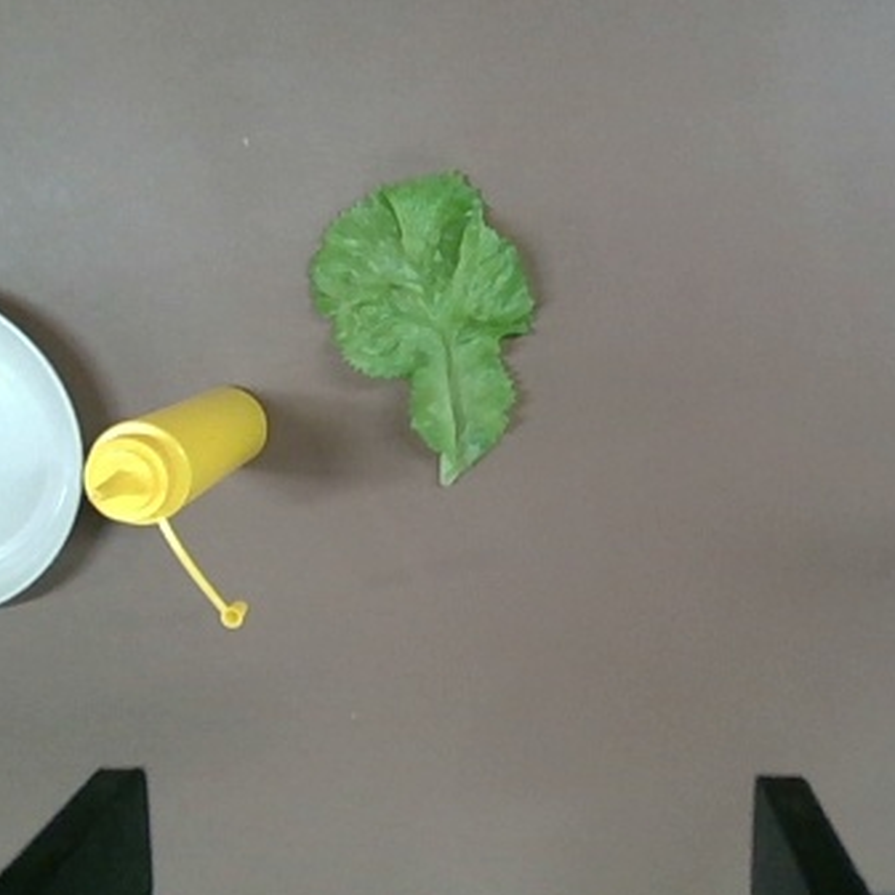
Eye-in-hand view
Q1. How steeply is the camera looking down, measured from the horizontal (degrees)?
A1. 76 deg.

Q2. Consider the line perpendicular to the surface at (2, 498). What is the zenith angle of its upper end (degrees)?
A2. 1 deg.

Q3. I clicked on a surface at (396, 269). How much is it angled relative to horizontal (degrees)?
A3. 5 deg.

